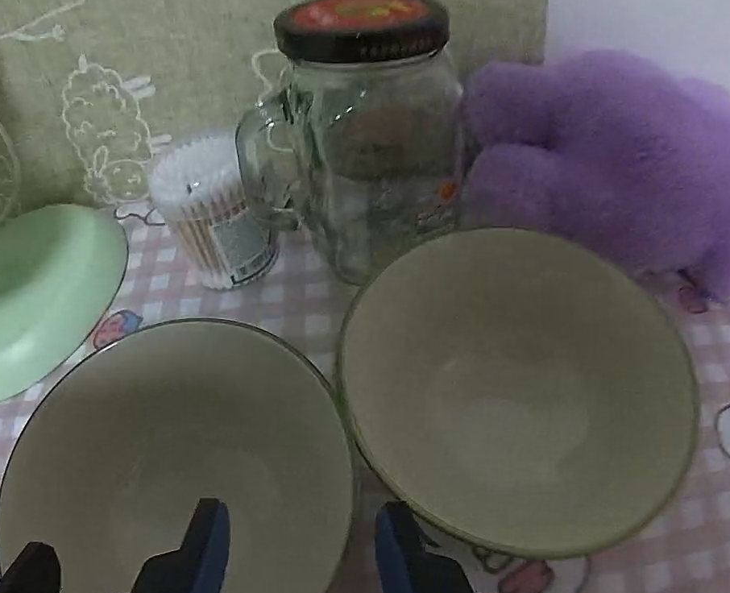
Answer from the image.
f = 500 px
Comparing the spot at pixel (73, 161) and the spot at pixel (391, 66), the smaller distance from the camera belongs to the spot at pixel (391, 66).
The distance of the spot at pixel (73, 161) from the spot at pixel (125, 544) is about 287mm.
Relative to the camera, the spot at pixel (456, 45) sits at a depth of 270mm.
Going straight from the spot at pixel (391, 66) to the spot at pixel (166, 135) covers 198mm.
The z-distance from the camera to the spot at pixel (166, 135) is 312mm.
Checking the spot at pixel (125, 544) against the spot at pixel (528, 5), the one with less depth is the spot at pixel (125, 544).
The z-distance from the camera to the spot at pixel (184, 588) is 74mm.
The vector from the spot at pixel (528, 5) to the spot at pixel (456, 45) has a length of 53mm.
